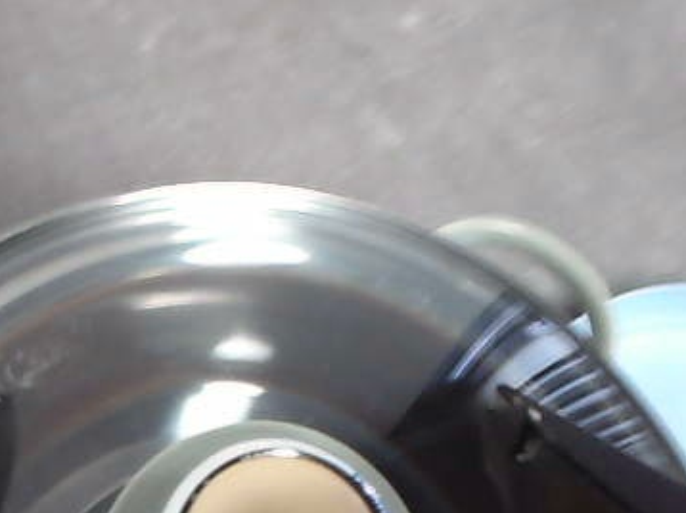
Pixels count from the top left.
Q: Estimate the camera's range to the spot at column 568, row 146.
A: 19.3 in
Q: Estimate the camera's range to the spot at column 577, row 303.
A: 12.3 in
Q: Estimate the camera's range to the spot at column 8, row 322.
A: 9.4 in
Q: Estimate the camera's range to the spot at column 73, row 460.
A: 9.8 in
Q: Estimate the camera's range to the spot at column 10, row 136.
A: 16.5 in
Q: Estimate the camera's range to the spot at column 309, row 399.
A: 11.0 in
